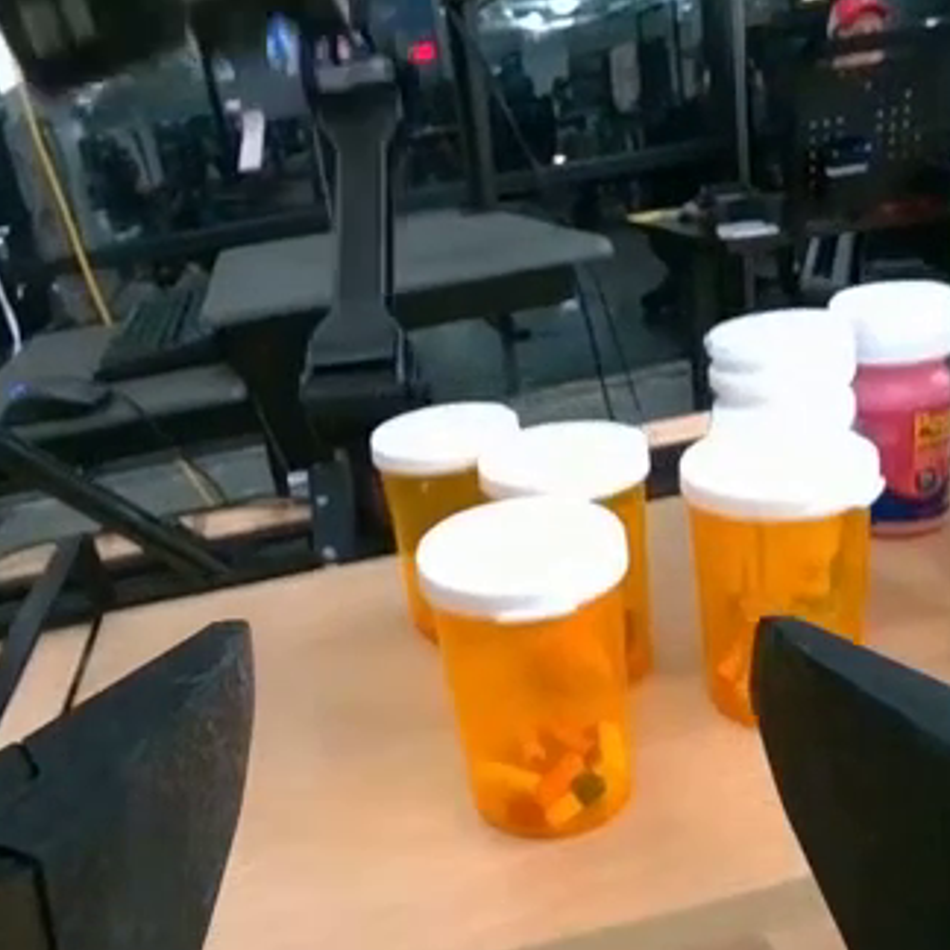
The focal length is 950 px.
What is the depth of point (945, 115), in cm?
217.7
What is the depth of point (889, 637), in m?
0.265
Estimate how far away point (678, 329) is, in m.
3.362
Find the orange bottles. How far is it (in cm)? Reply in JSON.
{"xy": [538, 669], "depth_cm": 19.5}
